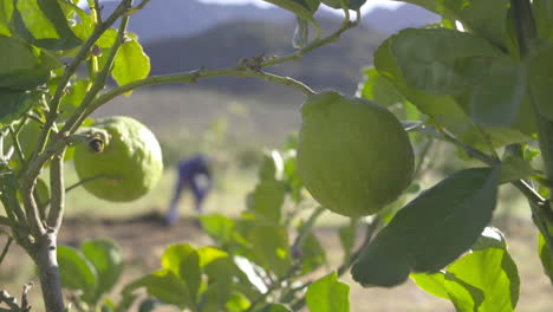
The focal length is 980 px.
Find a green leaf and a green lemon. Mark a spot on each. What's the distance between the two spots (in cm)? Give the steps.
Green leaf: at (444, 106), depth: about 62.5 cm
Green lemon: at (352, 154), depth: about 62.8 cm
Gap in the image plane: about 6.6 cm
Depth gap = 62.8 - 62.5 = 0.3 cm
Total distance = sqrt(gap in the image plane^2 + depth gap^2) = sqrt(6.6^2 + 0.3^2) = 6.6 cm
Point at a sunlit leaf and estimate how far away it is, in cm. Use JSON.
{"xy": [430, 229], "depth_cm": 56.8}
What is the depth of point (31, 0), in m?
0.67
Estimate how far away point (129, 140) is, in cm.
76.5
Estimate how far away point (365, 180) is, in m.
0.63
